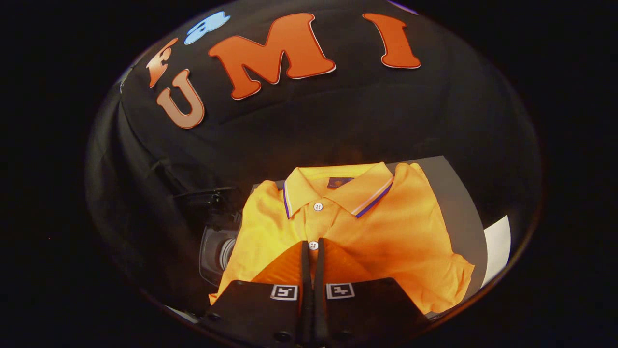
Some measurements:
- How much distance separates the camera from the point at (398,80) (inches)?
- 14.4in
- Give an estimate of the distance between the point at (398,90) and the point at (220,238). Measure in inches.
- 37.2in
- How far back from the lens is the point at (252,129) (inches)?
- 21.6in
- Camera-to-point at (339,251) range (inches)?
- 4.7in
- Compute the depth of the point at (220,238) in camera coordinates. Measure in inches.
- 21.7in
